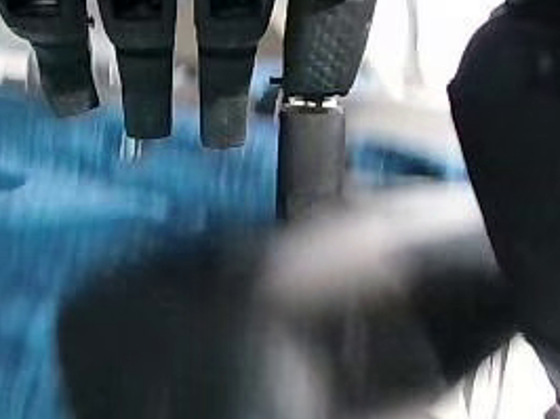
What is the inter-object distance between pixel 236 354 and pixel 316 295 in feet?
0.05

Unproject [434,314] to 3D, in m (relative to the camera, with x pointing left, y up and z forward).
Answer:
(-0.023, -0.015, 0.099)

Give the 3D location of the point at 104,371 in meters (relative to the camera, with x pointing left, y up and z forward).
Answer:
(0.025, -0.023, 0.089)

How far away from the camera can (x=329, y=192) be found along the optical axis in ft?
0.44

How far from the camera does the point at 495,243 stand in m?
0.08

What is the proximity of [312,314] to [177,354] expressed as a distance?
2.0 centimetres

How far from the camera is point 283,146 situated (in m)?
0.14

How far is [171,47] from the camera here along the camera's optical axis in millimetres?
122

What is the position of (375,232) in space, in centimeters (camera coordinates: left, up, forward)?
(-1.5, -0.3, 10.2)

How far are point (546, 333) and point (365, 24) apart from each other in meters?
0.06

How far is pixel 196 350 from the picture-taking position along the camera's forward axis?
0.281ft

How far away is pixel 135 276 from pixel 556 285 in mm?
54

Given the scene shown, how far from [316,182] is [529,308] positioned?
0.188 ft

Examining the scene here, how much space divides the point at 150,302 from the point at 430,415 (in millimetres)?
45

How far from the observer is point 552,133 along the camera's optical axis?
6.5 cm

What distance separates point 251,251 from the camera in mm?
88

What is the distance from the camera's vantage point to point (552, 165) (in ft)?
0.22

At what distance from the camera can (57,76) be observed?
13.4 centimetres
